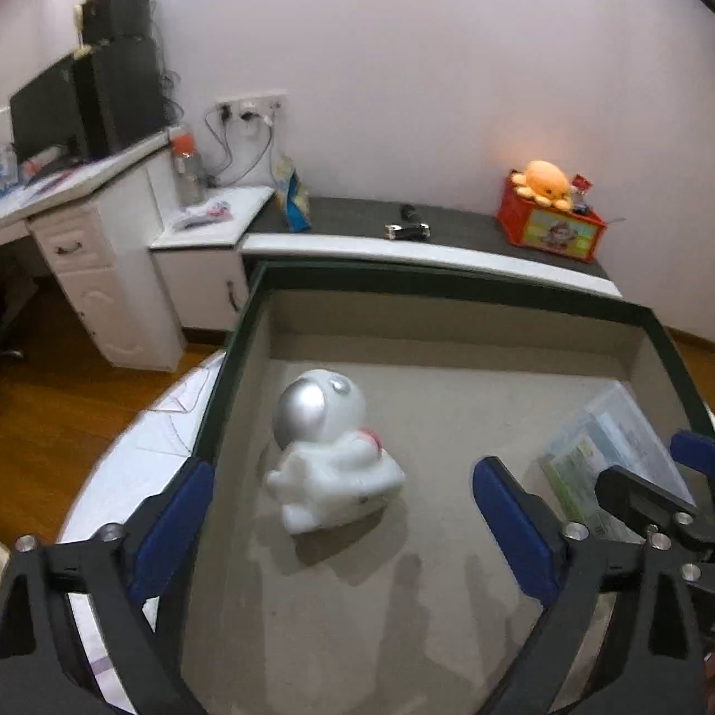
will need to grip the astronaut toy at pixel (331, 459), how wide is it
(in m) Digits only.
0.05

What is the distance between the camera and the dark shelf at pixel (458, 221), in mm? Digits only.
997

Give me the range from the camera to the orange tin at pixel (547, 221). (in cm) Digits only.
83

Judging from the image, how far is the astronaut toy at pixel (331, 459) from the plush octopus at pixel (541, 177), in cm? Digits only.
104

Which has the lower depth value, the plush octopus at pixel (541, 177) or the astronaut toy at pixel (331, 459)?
astronaut toy

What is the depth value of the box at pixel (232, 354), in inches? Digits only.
6

